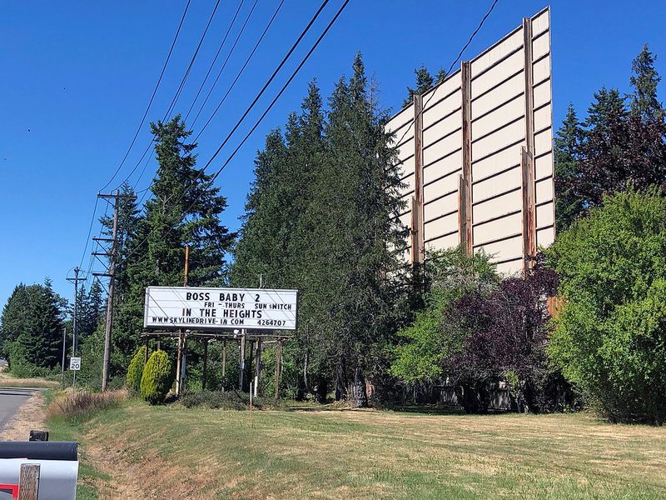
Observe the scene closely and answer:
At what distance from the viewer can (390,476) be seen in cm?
1105

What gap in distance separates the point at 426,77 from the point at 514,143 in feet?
117

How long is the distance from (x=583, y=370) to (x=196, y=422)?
1220 centimetres

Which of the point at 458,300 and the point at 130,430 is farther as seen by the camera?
the point at 458,300

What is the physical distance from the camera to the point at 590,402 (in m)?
27.1

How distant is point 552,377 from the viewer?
32.8 metres

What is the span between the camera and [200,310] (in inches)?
1326

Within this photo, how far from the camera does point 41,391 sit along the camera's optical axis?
68.7 metres

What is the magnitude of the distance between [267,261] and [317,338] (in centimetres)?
1439

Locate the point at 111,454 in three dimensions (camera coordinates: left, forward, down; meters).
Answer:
(6.53, 21.73, 6.02)

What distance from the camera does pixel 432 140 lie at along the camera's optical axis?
48.3m

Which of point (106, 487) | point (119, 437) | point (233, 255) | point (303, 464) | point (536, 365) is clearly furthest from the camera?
point (233, 255)

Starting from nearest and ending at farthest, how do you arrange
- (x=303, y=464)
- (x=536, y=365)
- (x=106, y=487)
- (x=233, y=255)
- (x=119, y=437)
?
1. (x=303, y=464)
2. (x=106, y=487)
3. (x=119, y=437)
4. (x=536, y=365)
5. (x=233, y=255)

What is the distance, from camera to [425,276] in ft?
134

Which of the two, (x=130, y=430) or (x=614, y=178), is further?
(x=614, y=178)

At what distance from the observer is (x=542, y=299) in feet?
110

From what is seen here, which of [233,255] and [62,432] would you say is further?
[233,255]

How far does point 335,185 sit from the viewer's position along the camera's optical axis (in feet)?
130

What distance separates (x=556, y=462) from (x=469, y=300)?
20.9m

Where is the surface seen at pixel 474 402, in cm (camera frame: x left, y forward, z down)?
(-689, 3606, 746)

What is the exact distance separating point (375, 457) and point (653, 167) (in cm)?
2309

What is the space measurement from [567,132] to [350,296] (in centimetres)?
3836

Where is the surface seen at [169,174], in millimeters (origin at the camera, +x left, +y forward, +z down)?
(15411, 69562, -7098)
